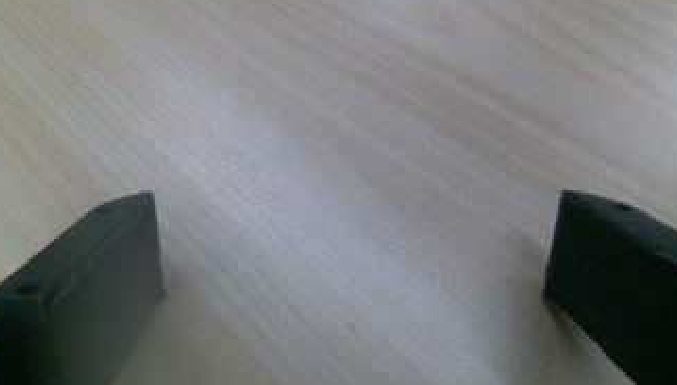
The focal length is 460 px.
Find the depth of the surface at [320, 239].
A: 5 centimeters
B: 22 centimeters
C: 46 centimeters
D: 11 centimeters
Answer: D
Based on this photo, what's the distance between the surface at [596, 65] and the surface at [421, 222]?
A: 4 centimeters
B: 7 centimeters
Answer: B
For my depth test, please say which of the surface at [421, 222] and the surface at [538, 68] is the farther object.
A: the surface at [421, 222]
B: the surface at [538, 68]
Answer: B
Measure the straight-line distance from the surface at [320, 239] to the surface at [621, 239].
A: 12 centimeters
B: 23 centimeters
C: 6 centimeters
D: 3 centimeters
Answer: C
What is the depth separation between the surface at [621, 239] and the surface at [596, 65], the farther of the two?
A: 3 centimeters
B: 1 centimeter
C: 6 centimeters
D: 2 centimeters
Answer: C
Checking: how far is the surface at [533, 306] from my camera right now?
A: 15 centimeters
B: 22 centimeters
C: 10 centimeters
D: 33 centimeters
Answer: C
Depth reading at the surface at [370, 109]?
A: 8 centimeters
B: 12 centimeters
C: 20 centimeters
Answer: B
